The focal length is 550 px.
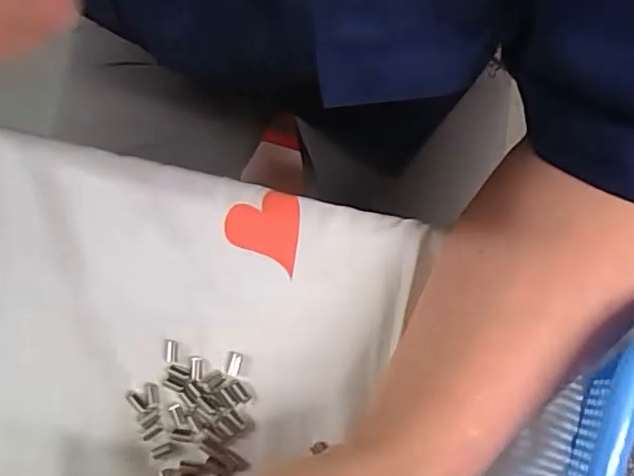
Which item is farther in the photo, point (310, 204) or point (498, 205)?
point (310, 204)

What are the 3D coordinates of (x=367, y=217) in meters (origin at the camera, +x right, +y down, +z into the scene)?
(0.028, -0.012, 0.303)

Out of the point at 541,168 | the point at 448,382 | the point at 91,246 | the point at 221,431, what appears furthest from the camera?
the point at 91,246

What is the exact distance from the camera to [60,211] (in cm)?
30.6

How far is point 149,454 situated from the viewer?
273 millimetres

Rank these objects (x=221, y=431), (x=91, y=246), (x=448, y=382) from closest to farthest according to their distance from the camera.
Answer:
(x=448, y=382), (x=221, y=431), (x=91, y=246)

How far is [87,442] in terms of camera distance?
276mm

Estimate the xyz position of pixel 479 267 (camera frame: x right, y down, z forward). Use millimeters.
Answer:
(72, 13, 243)

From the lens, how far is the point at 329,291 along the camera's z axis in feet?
0.963

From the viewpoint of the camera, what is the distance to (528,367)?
0.221 metres

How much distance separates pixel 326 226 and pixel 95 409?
153mm

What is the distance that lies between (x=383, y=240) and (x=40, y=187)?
19.5 cm

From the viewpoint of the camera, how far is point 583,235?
0.226m

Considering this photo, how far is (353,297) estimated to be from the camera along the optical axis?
0.959 feet

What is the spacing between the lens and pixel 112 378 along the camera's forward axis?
0.282m

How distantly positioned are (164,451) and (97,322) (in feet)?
0.246

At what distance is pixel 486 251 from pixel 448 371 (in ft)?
0.185

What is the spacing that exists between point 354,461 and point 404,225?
5.11 inches

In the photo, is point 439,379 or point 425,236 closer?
point 439,379

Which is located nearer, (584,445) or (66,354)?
(584,445)

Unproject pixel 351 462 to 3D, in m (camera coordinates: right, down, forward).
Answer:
(0.014, 0.088, 0.215)

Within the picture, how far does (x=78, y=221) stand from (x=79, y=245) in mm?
14

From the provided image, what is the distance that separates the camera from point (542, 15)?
216 millimetres
